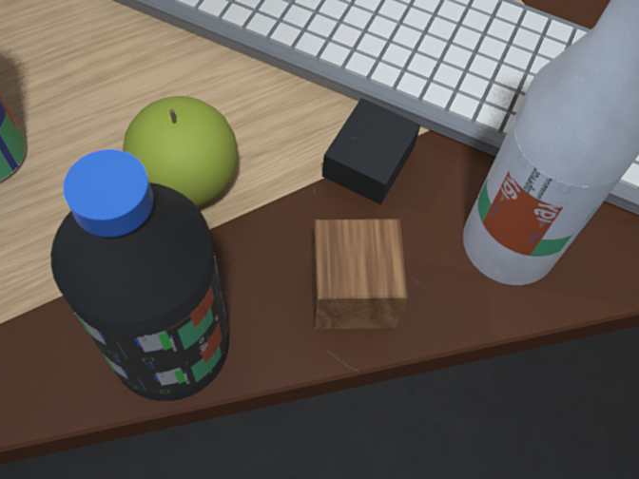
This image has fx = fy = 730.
> What depth would a depth sensor at the camera report for the bottle at 141,277?
(A) 28.7 centimeters (B) 6.6 centimeters (C) 13.8 centimeters
(A) 28.7 centimeters
> From this vantage point, how far off is the cube at 358,274?
(A) 26.2 centimeters (B) 39.2 centimeters
(B) 39.2 centimeters
> What distance separates the block at 370,150 from the camera?
(A) 45.6 centimeters (B) 21.7 centimeters
(A) 45.6 centimeters
> The surface at 199,185 and the surface at 563,391: which one is nearer to the camera?
(A) the surface at 199,185 (B) the surface at 563,391
(A) the surface at 199,185
> how far away is the surface at 355,158 from the camera in this shot
(A) 82.6 centimeters (B) 45.3 centimeters
(B) 45.3 centimeters
> Tell me if the surface at 222,247 is farther away than the surface at 195,32.
(A) No (B) Yes
(A) No
> Please tell me the depth of the surface at 254,144 as seen from the camera.
(A) 84.6 centimeters (B) 48.4 centimeters
(B) 48.4 centimeters
> How far away from the viewer does the surface at 233,115 sit?
(A) 49.4 centimeters (B) 223.7 centimeters (C) 81.8 centimeters (D) 135.3 centimeters
(A) 49.4 centimeters
